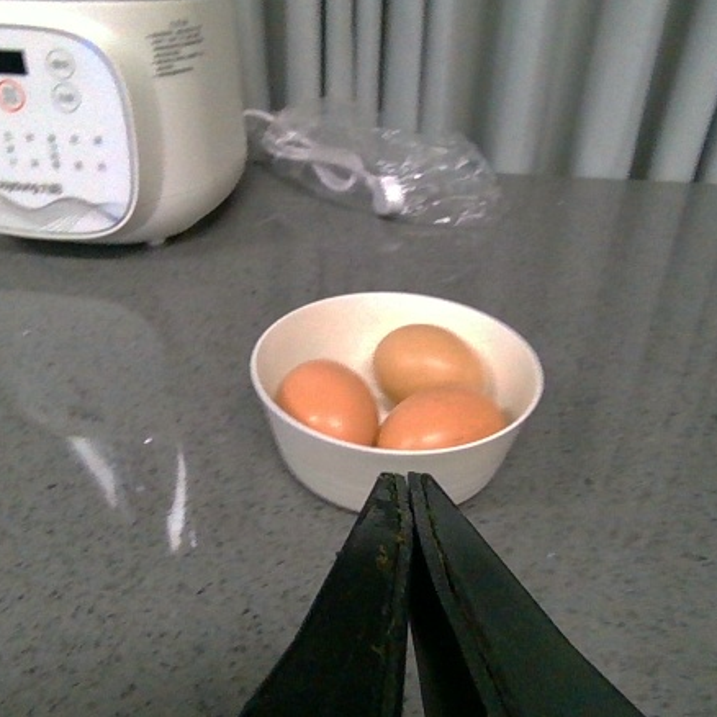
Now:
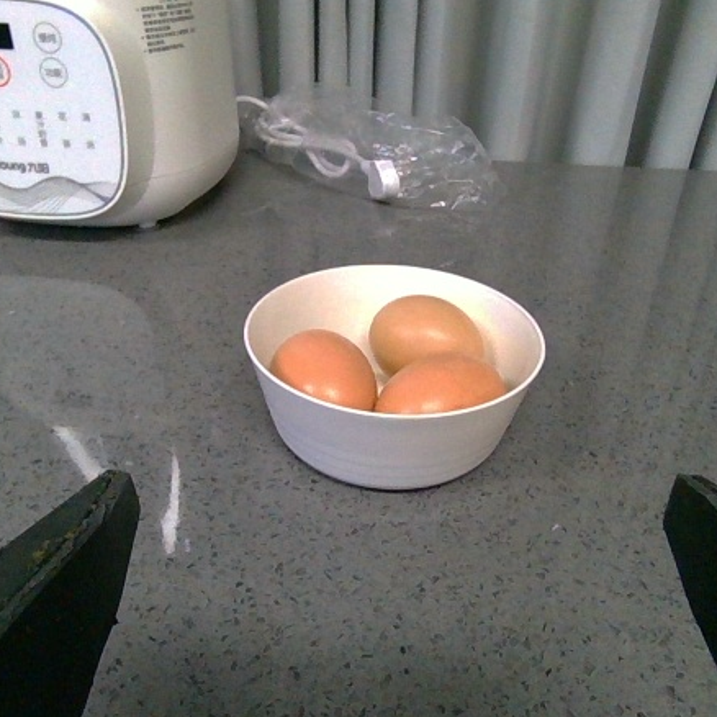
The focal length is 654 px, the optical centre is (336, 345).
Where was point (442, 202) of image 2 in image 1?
[446, 218]
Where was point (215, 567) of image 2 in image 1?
[224, 593]
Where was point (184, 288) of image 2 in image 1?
[192, 308]
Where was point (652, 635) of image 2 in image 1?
[640, 665]
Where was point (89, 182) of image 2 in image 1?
[100, 203]
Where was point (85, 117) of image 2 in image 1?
[97, 140]
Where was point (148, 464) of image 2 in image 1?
[158, 489]
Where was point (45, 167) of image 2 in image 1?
[57, 188]
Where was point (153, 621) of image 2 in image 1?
[164, 647]
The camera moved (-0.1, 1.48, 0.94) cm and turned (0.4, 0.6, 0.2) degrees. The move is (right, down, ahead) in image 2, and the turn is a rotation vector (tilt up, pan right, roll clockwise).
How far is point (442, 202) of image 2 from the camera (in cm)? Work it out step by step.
In image 1: (446, 218)
Lens distortion: small
With the camera's turn undone = (446, 218) rotated by (-0.4, -0.6, -0.2) degrees = (438, 223)
Parallax in y = 223 - 202 = 21 px
Pixels from centre = 223 - 345 = -122 px
Depth = (focal length * move down - pixels from centre * move ahead) / parallax = (654 * 1.48 - (-122) * 0.94) / 21 = (967.92 - (-114.68)) / 21 = 1082.6 / 21 = 51.6 cm
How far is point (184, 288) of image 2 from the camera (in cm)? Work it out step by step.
In image 1: (192, 308)
Lens distortion: small
With the camera's turn undone = (192, 308) rotated by (-0.4, -0.6, -0.2) degrees = (185, 313)
Parallax in y = 313 - 288 = 25 px
Pixels from centre = 313 - 345 = -32 px
Depth = (focal length * move down - pixels from centre * move ahead) / parallax = (654 * 1.48 - (-32) * 0.94) / 25 = (967.92 - (-30.08)) / 25 = 998 / 25 = 39.9 cm
